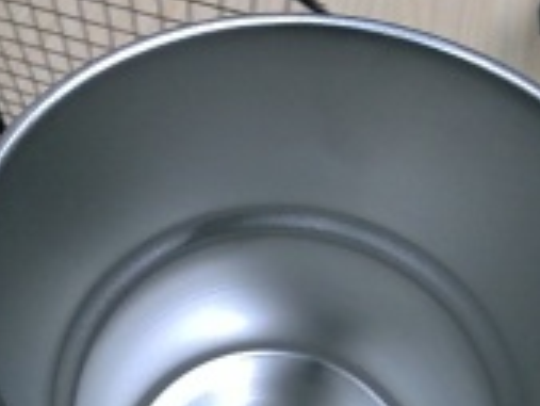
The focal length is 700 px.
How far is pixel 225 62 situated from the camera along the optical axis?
0.285 feet

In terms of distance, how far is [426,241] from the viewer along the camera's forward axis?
0.327ft

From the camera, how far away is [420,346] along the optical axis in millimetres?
104

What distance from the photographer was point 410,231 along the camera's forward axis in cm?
10.0

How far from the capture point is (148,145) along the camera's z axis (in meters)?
0.089

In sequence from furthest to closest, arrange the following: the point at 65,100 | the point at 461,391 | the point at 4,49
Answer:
the point at 4,49 → the point at 461,391 → the point at 65,100

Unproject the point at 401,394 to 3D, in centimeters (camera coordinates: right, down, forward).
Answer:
(2.1, 3.0, 11.0)

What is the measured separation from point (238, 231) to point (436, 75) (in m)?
0.036

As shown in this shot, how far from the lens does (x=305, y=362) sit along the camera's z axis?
116mm

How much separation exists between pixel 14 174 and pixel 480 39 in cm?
43.7

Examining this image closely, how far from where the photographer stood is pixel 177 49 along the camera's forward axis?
84 mm

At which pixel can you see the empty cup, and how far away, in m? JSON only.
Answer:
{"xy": [321, 330], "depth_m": 0.114}

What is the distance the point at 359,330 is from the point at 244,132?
3.9cm

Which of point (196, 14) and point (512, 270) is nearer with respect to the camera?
point (512, 270)

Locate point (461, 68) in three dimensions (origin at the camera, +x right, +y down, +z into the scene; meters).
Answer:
(0.023, -0.016, 0.085)

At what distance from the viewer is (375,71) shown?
3.50 inches

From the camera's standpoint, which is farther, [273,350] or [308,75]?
[273,350]

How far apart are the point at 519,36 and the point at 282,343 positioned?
16.10 inches
